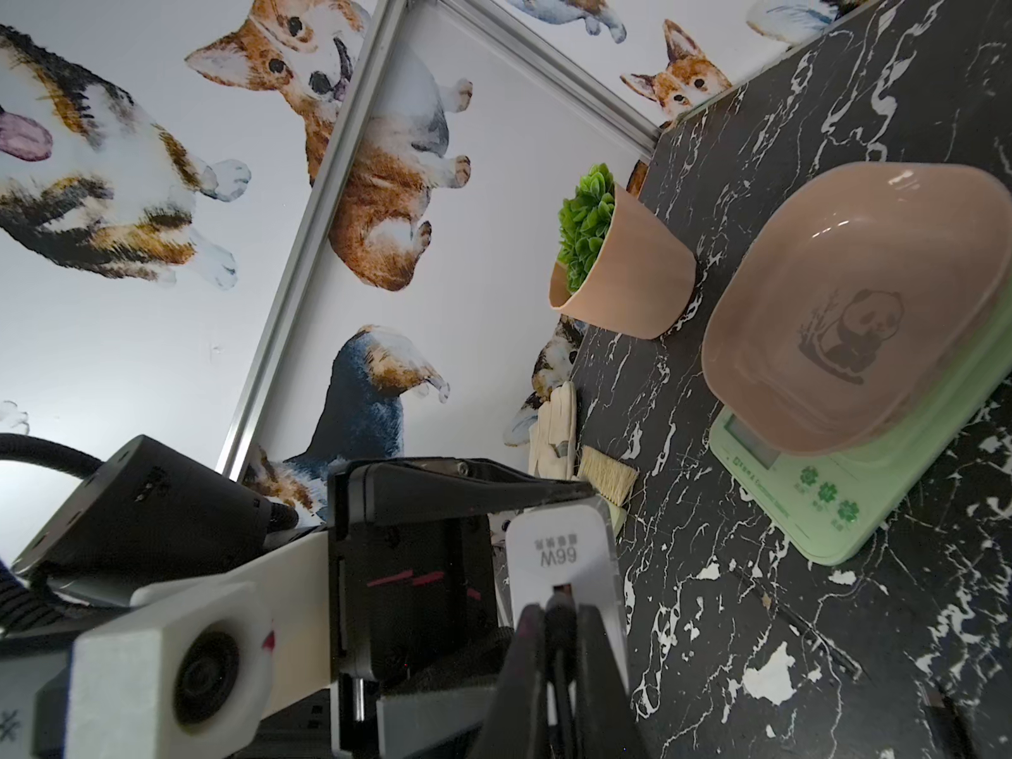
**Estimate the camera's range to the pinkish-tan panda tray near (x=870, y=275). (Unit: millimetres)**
The depth is 245 mm.

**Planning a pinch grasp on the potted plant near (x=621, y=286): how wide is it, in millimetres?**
The potted plant near (x=621, y=286): about 159 mm.

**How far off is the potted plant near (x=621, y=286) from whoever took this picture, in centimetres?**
The camera is 41.7 cm from the potted plant near (x=621, y=286).

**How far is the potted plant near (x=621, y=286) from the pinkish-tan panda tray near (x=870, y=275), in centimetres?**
It comes to 21.4 cm.

